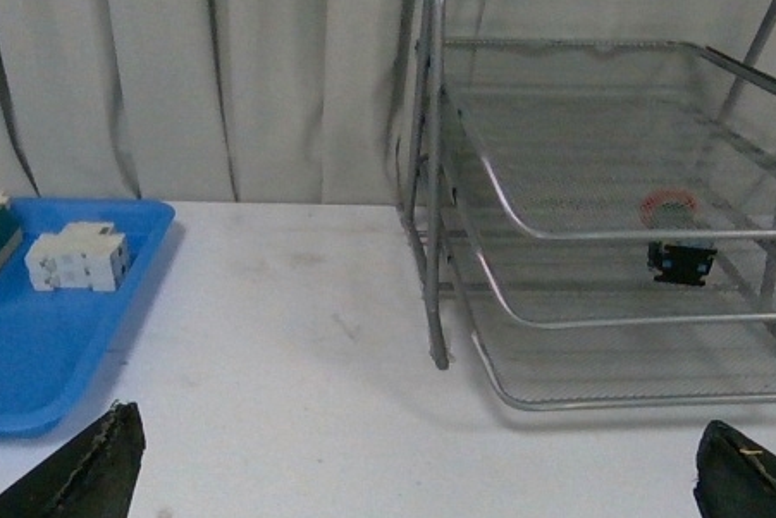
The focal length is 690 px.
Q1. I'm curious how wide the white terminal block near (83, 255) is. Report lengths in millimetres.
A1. 82 mm

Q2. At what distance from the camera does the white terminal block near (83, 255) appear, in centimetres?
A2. 56.7 cm

